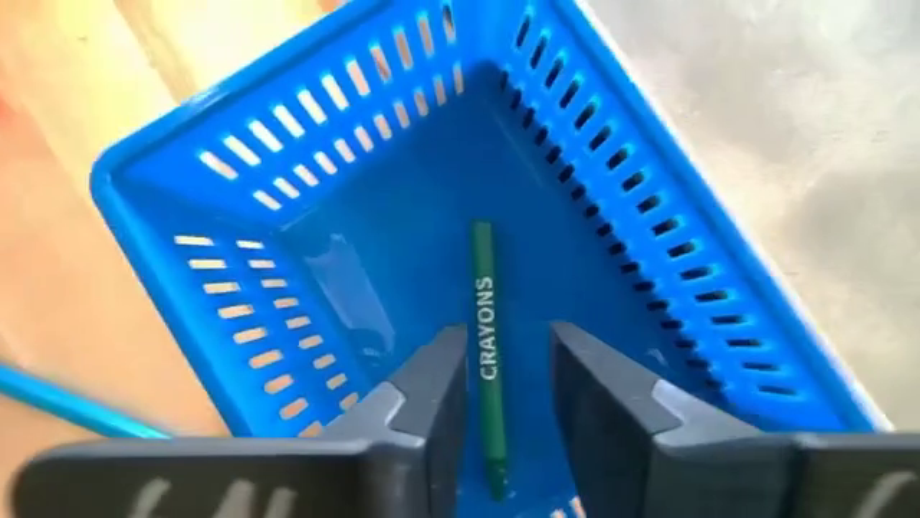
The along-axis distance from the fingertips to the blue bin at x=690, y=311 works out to 0.7 inches.
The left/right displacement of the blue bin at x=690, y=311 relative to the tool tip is 2.0 inches right.
